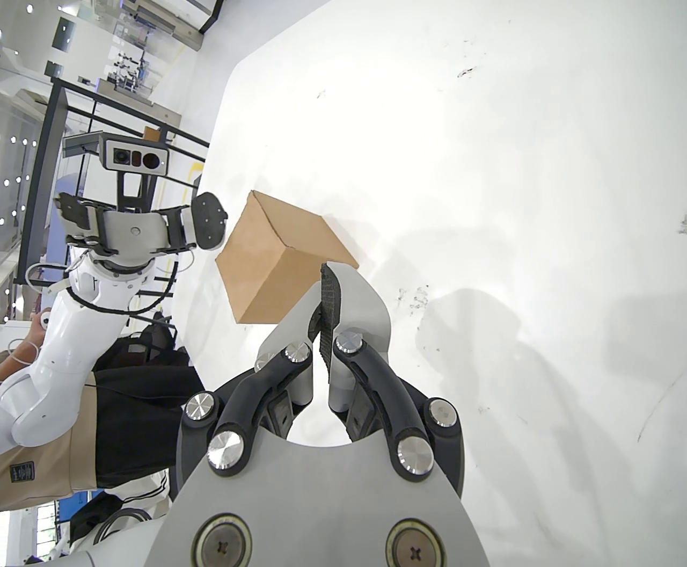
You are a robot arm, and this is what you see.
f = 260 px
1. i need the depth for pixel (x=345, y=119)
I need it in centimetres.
Pixel (x=345, y=119) sits about 26.7 cm away.
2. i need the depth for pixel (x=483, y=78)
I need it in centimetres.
Pixel (x=483, y=78) sits about 16.7 cm away.
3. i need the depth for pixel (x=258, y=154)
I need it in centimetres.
Pixel (x=258, y=154) sits about 40.9 cm away.
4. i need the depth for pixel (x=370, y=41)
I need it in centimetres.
Pixel (x=370, y=41) sits about 25.3 cm away.
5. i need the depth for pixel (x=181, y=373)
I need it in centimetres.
Pixel (x=181, y=373) sits about 80.8 cm away.
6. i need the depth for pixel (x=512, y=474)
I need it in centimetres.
Pixel (x=512, y=474) sits about 13.0 cm away.
